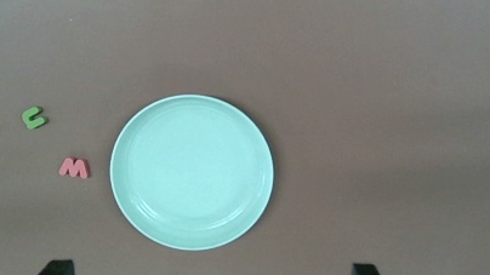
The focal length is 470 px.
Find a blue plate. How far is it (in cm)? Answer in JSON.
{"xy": [192, 173], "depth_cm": 59.0}
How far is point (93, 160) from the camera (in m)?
0.595
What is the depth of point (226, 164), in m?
0.586
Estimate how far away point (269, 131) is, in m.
0.584
